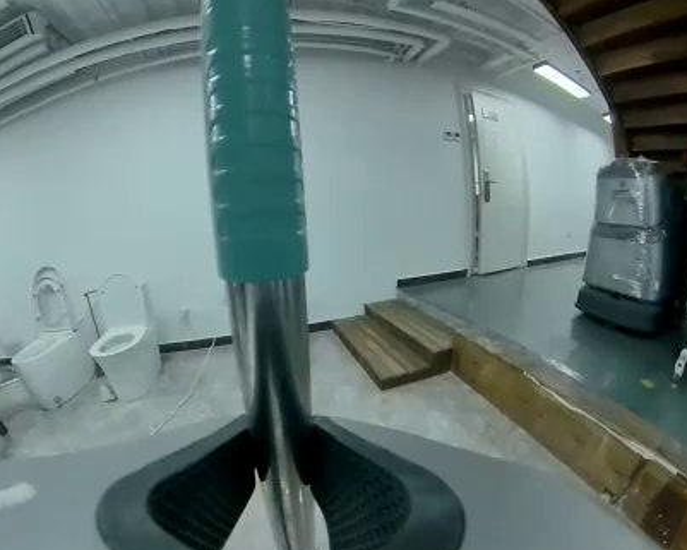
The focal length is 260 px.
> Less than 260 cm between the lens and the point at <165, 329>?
yes
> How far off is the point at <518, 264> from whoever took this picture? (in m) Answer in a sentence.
Along the camera's viewing axis, the point at <518, 264> is 3.088 m out.
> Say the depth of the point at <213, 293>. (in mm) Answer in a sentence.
In this image, the depth of the point at <213, 293> is roughly 1934 mm.
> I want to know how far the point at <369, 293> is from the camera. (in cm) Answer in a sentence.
The camera is separated from the point at <369, 293> by 244.2 cm.
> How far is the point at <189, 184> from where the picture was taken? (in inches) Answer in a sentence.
The distance from the camera to the point at <189, 184> is 67.6 in.
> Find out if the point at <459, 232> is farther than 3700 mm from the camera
no
